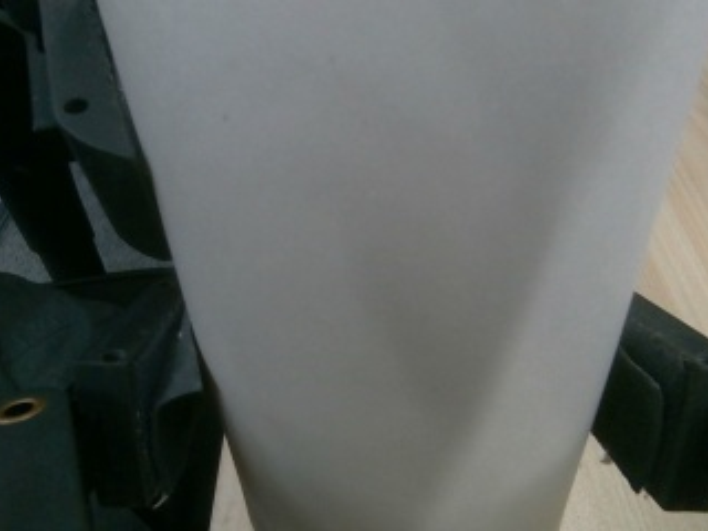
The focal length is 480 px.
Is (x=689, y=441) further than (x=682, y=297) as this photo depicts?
No

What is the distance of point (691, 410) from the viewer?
0.220 ft

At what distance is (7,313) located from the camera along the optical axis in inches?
12.48

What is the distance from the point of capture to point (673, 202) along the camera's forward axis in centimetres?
24.5

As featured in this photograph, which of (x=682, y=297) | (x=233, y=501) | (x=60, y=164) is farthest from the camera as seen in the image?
(x=60, y=164)

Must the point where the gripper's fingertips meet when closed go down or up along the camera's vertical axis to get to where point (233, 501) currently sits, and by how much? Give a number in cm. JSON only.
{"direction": "down", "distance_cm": 7.5}

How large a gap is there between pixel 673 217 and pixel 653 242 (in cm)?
2.1

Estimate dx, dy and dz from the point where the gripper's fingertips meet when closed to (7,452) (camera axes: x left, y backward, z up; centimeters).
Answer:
(4.5, 5.8, -1.3)

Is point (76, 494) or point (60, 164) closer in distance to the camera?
point (76, 494)

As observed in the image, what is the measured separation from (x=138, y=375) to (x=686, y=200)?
0.889ft

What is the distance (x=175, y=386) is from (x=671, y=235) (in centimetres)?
24.2

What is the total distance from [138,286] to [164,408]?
40.0cm

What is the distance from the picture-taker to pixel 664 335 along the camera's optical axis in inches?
2.90

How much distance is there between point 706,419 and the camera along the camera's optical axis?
67 millimetres

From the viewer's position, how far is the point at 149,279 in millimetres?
438

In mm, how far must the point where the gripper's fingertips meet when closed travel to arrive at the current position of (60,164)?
386

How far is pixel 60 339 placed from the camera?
0.310 metres

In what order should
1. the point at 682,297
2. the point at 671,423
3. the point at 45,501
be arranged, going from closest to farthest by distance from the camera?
the point at 45,501 < the point at 671,423 < the point at 682,297

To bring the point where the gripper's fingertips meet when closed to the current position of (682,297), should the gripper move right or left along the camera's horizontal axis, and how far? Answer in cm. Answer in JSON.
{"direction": "right", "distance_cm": 13.7}

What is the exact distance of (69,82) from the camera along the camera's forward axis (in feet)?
0.268

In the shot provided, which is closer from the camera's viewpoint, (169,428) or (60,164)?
(169,428)

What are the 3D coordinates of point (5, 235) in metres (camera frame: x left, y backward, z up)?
(0.760, -1.011, 0.065)

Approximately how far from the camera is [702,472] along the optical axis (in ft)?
0.228

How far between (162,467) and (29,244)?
0.461 metres

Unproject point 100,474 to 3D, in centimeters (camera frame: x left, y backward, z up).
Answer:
(3.6, -6.6, -3.0)

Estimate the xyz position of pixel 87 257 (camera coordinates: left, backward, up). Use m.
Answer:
(0.259, -0.454, 0.007)
